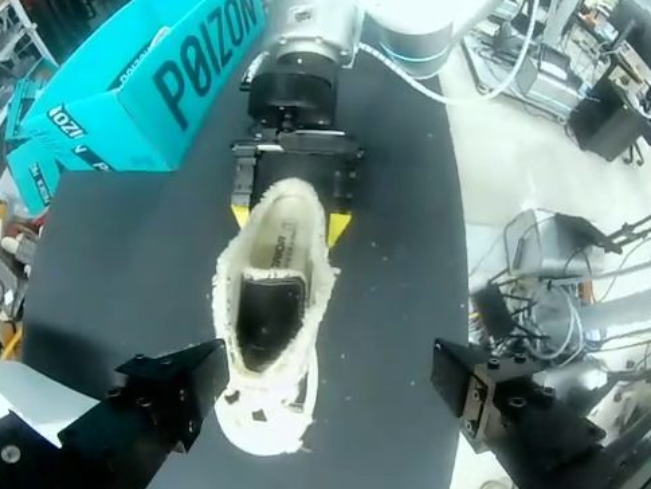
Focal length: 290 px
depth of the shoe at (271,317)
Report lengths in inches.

7.9 inches

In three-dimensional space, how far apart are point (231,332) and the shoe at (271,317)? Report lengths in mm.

32 millimeters

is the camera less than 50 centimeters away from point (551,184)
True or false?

false

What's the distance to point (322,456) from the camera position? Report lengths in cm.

23.3 centimeters

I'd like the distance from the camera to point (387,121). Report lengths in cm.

37.3 centimeters

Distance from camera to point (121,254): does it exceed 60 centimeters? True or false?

false

